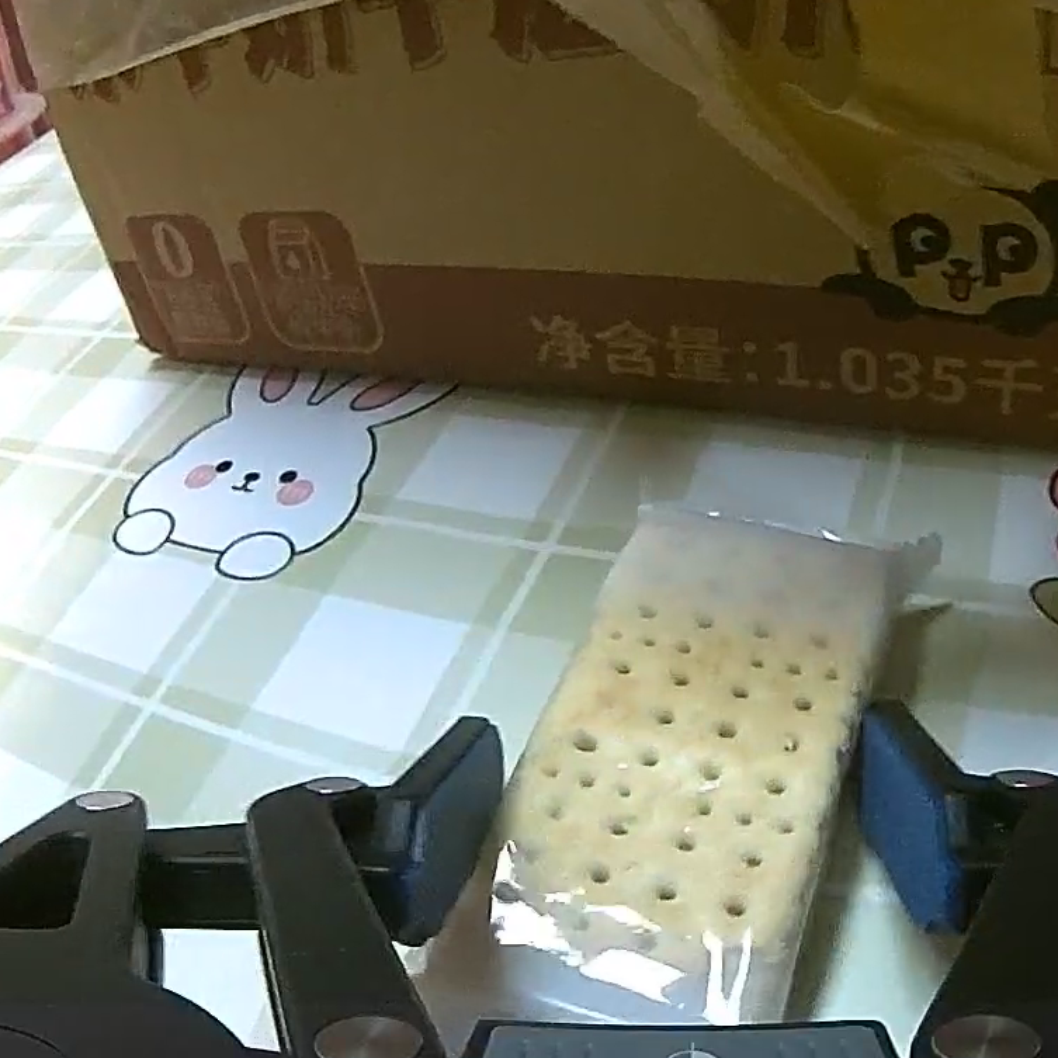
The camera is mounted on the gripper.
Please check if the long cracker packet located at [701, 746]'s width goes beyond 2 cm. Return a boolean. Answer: True
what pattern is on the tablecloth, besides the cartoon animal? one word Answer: Plaid
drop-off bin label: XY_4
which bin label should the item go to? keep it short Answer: bin XY_4
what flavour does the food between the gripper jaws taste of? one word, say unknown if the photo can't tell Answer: Unknown
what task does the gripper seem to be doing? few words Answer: picking up a wrapped cracker packet
